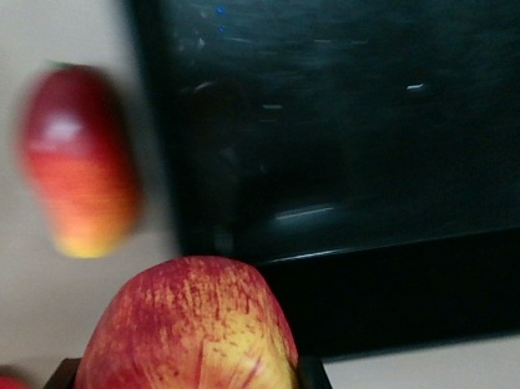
- Is the claim 'the elongated dark-red oval fruit near (77, 157) is not on the left side of the photo' correct?
a: no
b: yes
- a
- To bring the elongated dark-red oval fruit near (77, 157) to the middle of the view, should the image content be dragged left or right?
a: right
b: left
- a
